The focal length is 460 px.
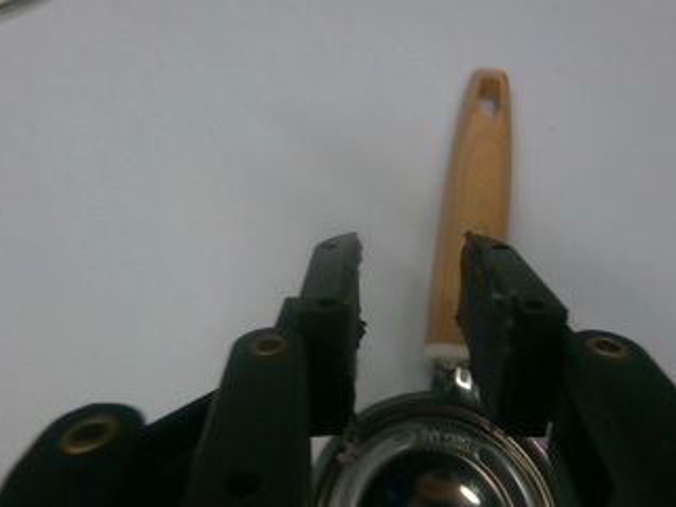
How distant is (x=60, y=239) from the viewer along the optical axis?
18.1 centimetres

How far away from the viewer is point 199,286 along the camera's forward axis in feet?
0.554

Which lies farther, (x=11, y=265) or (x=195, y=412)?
(x=11, y=265)

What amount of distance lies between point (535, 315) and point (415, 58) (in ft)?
0.548

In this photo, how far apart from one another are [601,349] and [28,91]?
0.248m

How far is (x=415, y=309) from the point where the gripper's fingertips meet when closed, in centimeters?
5.1

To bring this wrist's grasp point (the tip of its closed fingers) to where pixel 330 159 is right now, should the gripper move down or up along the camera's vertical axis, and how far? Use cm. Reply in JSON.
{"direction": "up", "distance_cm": 4.4}

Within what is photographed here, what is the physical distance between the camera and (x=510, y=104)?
0.588ft

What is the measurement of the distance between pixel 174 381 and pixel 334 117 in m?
0.120

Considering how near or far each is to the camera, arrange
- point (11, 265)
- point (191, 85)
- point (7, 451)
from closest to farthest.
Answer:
point (7, 451), point (11, 265), point (191, 85)

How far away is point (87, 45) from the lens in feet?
0.736

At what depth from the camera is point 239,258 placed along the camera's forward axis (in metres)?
0.172

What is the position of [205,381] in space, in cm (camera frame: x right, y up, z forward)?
(-4.3, -4.2, 15.5)

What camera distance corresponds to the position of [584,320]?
153 mm

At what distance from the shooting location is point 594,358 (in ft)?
0.219

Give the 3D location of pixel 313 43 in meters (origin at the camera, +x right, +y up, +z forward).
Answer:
(-0.011, 0.098, 0.214)

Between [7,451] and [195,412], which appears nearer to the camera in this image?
[195,412]

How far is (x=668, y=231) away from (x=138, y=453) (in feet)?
0.605

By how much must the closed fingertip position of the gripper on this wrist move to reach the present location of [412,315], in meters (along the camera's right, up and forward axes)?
(0.011, -0.015, 0.047)

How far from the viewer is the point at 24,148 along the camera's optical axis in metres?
0.201

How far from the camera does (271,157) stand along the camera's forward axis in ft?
0.622

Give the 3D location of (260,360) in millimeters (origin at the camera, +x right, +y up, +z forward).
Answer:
(-11, -16, 70)

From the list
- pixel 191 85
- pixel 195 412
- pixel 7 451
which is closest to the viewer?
pixel 195 412

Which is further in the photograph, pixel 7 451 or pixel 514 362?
pixel 7 451

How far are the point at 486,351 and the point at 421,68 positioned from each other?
0.157m

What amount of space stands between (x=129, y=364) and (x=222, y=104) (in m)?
0.113

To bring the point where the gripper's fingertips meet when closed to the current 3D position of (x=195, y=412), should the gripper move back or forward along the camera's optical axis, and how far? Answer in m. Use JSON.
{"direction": "back", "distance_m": 0.043}
